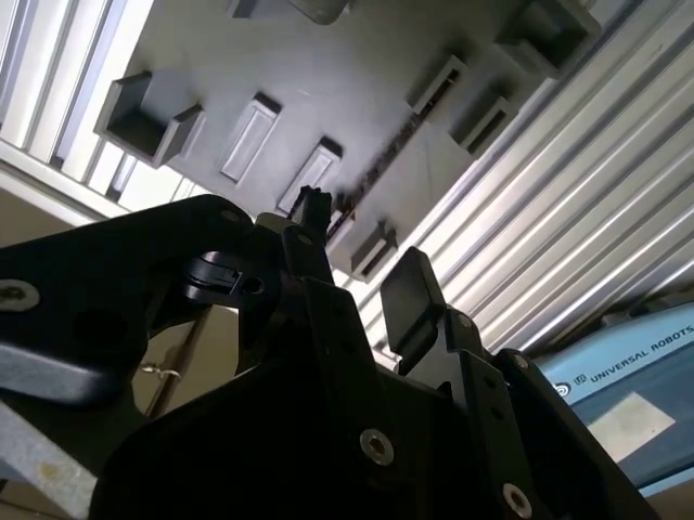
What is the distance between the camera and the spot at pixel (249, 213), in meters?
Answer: 0.297 m
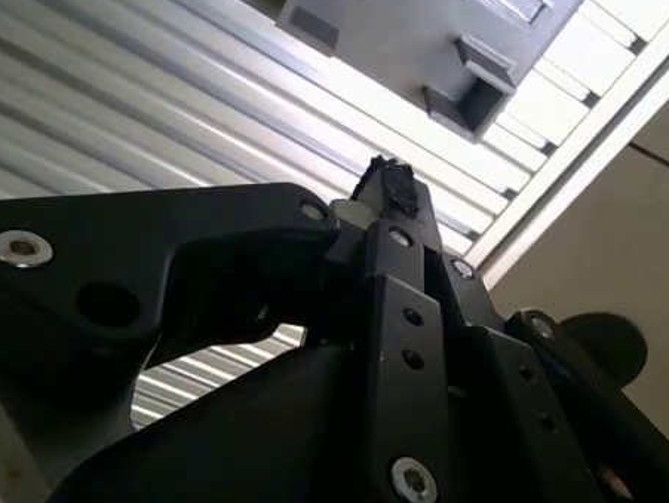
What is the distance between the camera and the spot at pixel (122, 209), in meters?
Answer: 0.086 m
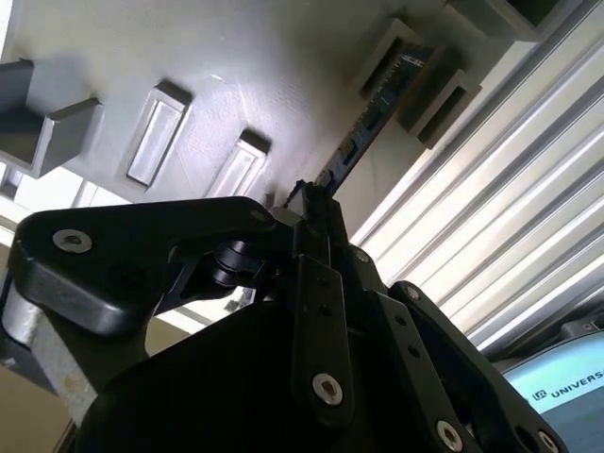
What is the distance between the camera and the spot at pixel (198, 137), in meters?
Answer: 0.200 m
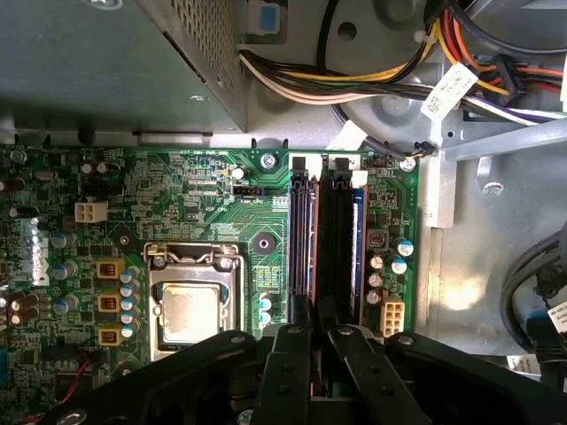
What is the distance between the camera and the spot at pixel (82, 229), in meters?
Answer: 0.187 m
